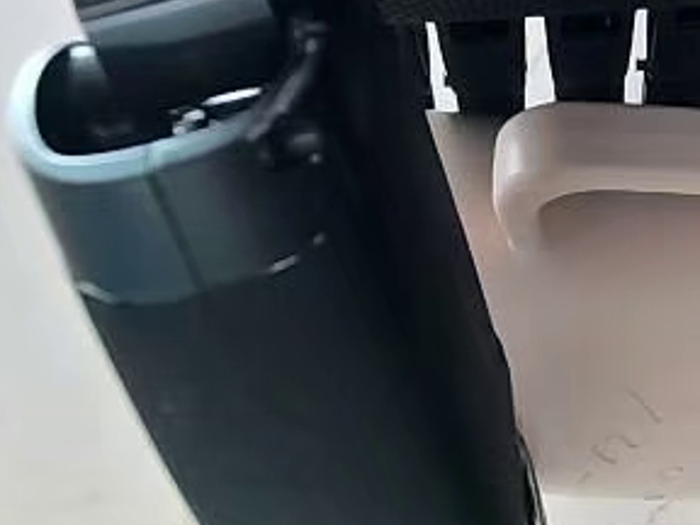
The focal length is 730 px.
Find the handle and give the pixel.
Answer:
[698, 181]

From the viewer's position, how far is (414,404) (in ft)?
0.232

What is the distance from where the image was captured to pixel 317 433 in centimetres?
7.0

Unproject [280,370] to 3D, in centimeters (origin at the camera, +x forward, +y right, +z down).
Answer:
(6.7, -0.6, 0.9)

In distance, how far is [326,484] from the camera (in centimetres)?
7.3

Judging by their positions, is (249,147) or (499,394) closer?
(249,147)

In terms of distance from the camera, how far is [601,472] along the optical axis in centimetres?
10.4

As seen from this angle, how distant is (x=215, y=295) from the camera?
64 mm

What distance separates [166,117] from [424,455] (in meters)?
0.039

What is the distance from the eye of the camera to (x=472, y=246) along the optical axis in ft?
0.332

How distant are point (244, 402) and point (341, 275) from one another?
15 mm

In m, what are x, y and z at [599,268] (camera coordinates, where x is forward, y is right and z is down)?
(0.100, 0.035, 0.001)

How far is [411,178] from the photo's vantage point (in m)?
0.067

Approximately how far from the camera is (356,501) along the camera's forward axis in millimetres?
74

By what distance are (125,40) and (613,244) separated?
6.8cm

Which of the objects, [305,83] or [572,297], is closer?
[305,83]

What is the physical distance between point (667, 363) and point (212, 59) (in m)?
0.074
